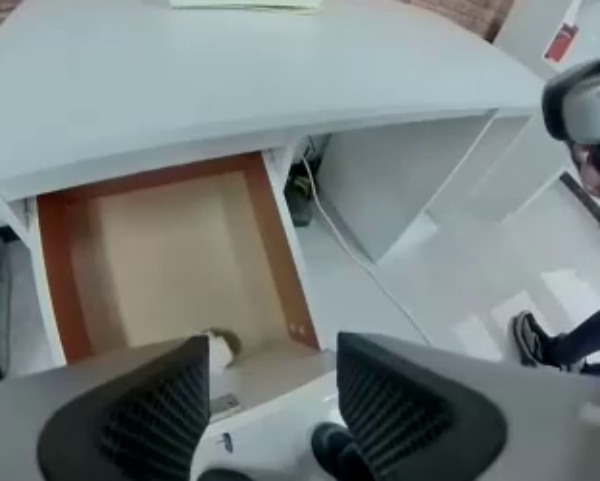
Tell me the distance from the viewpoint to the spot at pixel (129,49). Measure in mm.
Close to 221 mm.
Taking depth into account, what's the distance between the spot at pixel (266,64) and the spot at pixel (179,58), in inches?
Around 3.3 in, point to point.
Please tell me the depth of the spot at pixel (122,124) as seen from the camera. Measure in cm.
16.6 cm or so.
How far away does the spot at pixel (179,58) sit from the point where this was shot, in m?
Roughly 0.226 m.
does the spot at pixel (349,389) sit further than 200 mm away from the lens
no
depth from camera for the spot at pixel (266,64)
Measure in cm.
Estimated at 25.1 cm.
